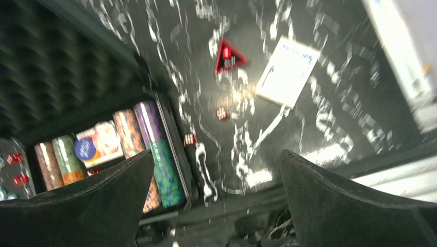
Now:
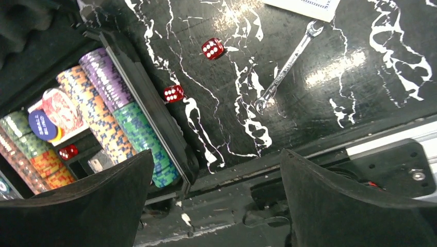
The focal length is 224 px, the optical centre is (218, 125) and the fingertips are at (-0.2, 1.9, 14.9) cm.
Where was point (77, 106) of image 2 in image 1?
[120, 137]
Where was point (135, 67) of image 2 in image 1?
[169, 116]
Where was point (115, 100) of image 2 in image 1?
[151, 136]
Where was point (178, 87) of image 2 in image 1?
[194, 135]
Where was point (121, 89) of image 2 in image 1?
[157, 129]
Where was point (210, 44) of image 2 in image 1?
[221, 110]
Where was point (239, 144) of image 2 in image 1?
[231, 183]
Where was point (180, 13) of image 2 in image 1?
[205, 90]
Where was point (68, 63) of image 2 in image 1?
[125, 106]
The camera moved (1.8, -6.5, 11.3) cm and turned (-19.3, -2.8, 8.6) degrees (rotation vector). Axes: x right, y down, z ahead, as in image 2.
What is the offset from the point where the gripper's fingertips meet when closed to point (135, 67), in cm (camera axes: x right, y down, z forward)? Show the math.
In image 1: (169, 116)
Lens distortion: small
Corrected for the turn = (169, 116) rotated by (19.3, 2.8, -8.6) degrees = (171, 44)
Disparity in x = 171 - 135 = 36 px
Pixels from centre = 171 - 218 = -47 px
Depth = (focal length * move right - pixels from centre * move ahead) / disparity = (224 * 1.8 - (-47) * 11.3) / 36 = (403.2 - (-531.1)) / 36 = 934.3 / 36 = 26.0 cm
Right of the camera = (x - centre x) * depth / focal length = (135 - 218) * 26.0 / 224 = -9.6 cm
Down from the camera = (y - centre y) * depth / focal length = (67 - 125) * 26.0 / 224 = -6.7 cm
From the fingertips = (right, down, depth) - fingertips = (-9.6, -6.7, 26.0) - (-0.2, 1.9, 14.9) = (-9.4, -8.6, 11.1) cm
Between the fingers? no
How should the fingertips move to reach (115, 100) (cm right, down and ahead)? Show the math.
In image 1: (151, 136)
Lens distortion: small
Corrected for the turn = (151, 136) rotated by (19.3, 2.8, -8.6) degrees = (157, 69)
Disparity in x = 157 - 115 = 42 px
Pixels from centre = 157 - 218 = -61 px
Depth = (focal length * move right - pixels from centre * move ahead) / disparity = (224 * 1.8 - (-61) * 11.3) / 42 = (403.2 - (-689.3)) / 42 = 1092.5 / 42 = 26.0 cm
Right of the camera ≈ -12.1 cm
Down from the camera ≈ -3.0 cm
From the fingertips = (right, down, depth) - fingertips = (-12.1, -3.0, 26.0) - (-0.2, 1.9, 14.9) = (-11.9, -4.9, 11.1) cm
Between the fingers? no
